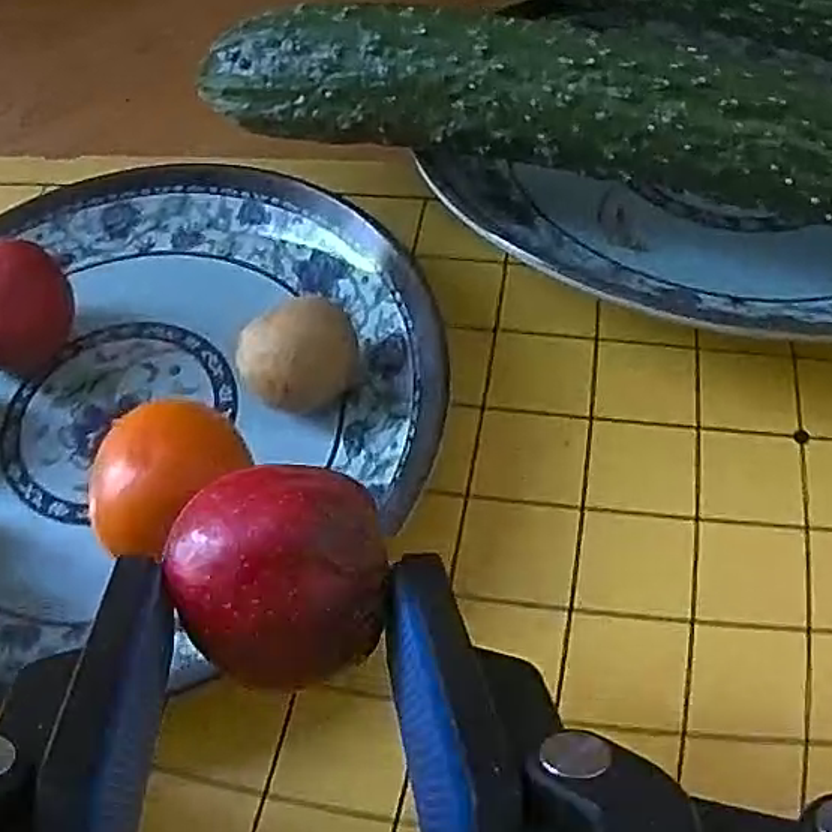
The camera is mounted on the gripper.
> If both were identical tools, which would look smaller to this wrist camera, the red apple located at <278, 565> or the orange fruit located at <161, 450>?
The orange fruit.
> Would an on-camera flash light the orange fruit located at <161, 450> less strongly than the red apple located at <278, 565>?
Yes.
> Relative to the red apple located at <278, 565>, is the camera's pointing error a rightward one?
Yes.
